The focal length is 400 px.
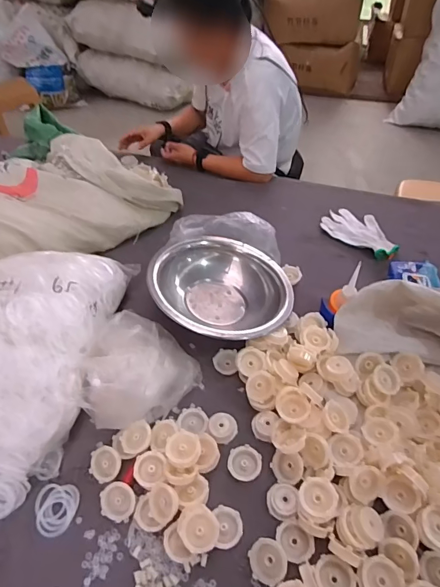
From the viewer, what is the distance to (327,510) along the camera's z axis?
1.936ft

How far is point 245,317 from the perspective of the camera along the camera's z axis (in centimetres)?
87.2

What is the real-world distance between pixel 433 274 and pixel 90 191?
2.825ft

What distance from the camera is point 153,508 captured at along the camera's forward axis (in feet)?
2.029

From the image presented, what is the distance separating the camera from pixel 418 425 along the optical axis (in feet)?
2.221

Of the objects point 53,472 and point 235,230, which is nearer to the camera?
point 53,472

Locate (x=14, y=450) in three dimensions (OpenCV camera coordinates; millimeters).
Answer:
(-328, 250, 636)

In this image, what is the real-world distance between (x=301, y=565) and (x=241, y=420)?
240 mm

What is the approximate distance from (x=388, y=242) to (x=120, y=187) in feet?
2.315

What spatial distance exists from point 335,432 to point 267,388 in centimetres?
13.8

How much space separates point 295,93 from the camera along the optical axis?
1.222 m

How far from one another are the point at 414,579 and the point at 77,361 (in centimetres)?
61.5

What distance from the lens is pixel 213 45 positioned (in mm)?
1181

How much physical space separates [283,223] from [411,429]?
633 mm

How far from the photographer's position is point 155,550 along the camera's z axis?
60.0 centimetres

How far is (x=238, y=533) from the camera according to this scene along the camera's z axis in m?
0.604

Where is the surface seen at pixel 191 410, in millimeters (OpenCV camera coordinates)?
(-52, 215, 735)

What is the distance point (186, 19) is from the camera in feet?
3.719

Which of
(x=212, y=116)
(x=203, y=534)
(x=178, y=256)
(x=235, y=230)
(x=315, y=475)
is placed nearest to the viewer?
(x=203, y=534)

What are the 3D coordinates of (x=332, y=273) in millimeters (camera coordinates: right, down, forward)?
(278, -50, 983)

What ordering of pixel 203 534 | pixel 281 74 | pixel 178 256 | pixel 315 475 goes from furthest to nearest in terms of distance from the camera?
1. pixel 281 74
2. pixel 178 256
3. pixel 315 475
4. pixel 203 534

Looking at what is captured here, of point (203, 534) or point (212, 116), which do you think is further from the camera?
point (212, 116)

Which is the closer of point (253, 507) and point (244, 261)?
point (253, 507)
